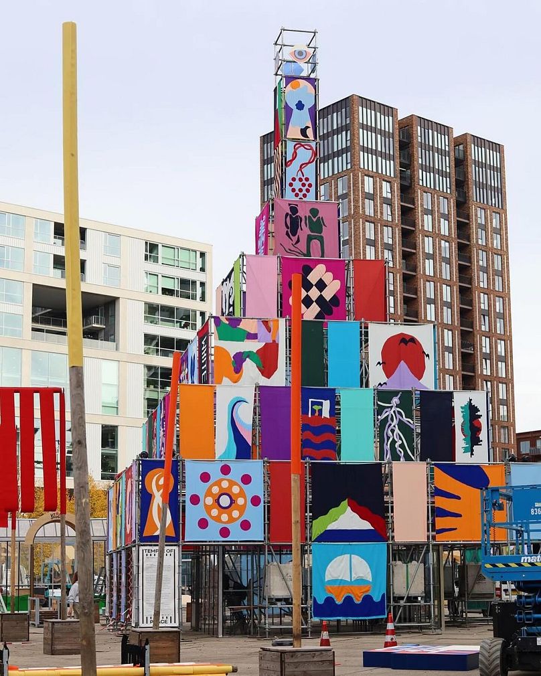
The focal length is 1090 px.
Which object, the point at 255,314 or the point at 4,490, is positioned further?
the point at 255,314

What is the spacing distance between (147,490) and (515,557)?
1829 centimetres

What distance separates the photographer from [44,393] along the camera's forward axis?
25781 millimetres

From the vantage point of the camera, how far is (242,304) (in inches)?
1537

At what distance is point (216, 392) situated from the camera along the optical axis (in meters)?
34.9

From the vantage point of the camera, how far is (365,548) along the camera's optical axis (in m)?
33.2

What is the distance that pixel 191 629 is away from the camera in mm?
37500

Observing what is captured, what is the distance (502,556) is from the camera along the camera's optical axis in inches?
631

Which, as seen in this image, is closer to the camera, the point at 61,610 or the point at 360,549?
the point at 61,610

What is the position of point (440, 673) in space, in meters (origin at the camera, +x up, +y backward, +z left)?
(-5.79, -18.73, -2.94)

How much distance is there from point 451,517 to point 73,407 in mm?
24139

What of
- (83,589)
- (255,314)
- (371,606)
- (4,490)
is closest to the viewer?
(83,589)

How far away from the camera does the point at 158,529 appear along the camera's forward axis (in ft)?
107

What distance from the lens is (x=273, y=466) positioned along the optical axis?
3372 cm

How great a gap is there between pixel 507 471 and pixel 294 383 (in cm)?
1053

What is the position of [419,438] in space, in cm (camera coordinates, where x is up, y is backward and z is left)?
(-330, -3578, -491)

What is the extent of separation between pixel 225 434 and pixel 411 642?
984cm

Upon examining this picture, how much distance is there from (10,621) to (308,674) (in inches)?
687

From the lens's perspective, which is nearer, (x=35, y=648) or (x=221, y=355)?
(x=35, y=648)

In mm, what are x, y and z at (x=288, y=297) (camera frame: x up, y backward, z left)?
(1460, -39125, -639)

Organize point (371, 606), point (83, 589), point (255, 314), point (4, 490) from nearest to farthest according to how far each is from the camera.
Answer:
1. point (83, 589)
2. point (4, 490)
3. point (371, 606)
4. point (255, 314)

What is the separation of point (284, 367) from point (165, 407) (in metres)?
5.80

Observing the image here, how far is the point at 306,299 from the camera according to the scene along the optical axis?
3894 centimetres
